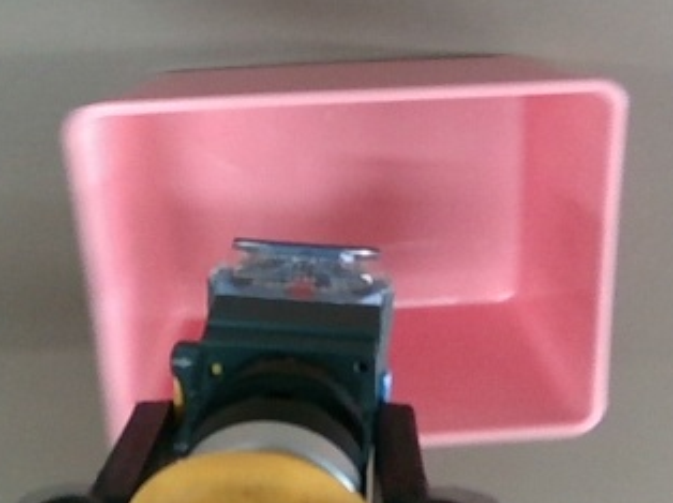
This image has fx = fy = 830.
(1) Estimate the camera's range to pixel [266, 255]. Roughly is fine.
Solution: Close to 181 millimetres.
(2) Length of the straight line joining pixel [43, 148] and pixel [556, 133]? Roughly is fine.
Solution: Estimated: 172 millimetres.
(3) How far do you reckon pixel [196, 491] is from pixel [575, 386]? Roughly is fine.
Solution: About 173 millimetres, straight-line.
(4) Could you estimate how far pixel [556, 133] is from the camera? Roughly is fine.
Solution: About 257 millimetres from the camera.
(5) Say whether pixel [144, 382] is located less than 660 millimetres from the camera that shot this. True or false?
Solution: true
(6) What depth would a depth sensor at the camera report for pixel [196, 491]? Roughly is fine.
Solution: Around 120 millimetres.
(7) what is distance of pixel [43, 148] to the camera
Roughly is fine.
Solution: It's about 283 millimetres away.
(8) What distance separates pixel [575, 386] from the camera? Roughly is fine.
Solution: It's 265 millimetres away.
